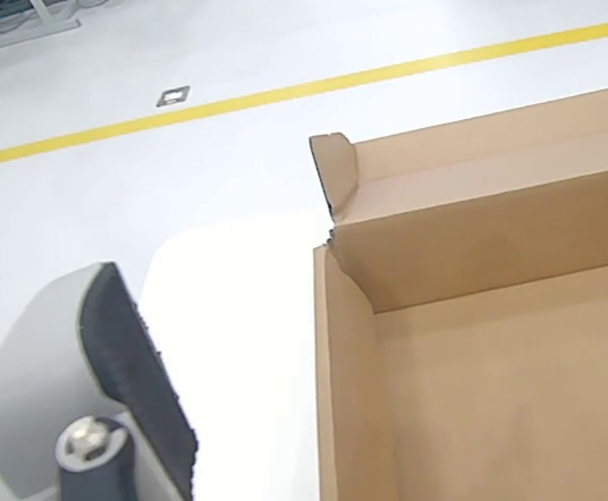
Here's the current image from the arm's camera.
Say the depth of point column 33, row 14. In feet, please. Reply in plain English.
I'd say 12.1 feet.
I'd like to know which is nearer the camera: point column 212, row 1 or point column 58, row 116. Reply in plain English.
Should be point column 58, row 116.
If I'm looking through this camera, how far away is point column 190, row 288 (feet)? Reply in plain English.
Looks like 1.4 feet.
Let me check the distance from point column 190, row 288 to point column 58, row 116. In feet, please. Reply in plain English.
I get 8.0 feet.
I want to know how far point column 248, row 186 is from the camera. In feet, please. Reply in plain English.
That's 5.9 feet.
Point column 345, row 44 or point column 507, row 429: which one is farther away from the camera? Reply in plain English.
That would be point column 345, row 44.
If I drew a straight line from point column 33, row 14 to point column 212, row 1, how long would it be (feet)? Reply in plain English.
4.4 feet or so.
